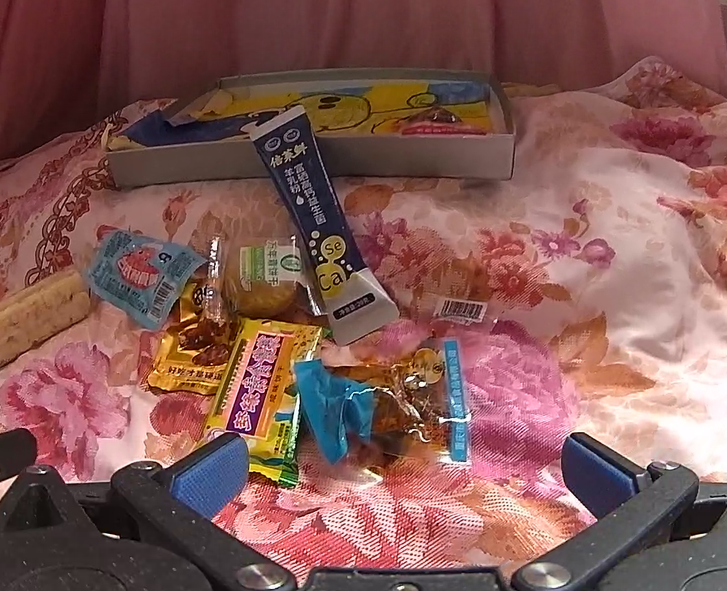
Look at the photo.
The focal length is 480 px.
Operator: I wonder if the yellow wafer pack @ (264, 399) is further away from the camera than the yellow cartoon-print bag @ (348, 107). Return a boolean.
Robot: false
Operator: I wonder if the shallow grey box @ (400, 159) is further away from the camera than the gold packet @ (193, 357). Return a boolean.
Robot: true
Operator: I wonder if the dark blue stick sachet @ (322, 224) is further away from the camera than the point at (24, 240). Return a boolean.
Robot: false
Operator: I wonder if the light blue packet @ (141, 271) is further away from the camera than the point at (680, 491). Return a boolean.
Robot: true
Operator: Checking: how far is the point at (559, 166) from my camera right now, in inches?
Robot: I'd say 14.2 inches.
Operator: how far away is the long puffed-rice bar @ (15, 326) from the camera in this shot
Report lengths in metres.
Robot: 0.280 metres, roughly.
